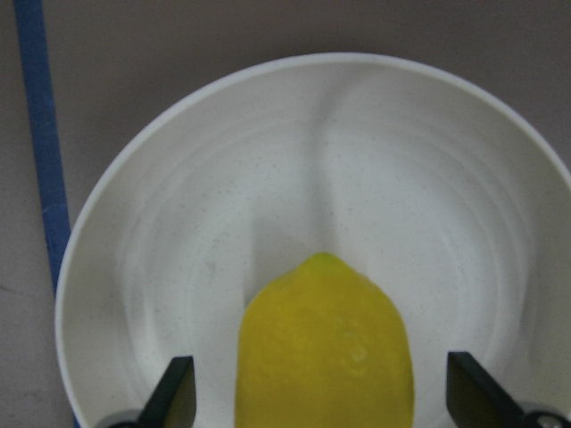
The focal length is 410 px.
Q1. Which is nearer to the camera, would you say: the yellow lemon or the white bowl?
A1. The yellow lemon

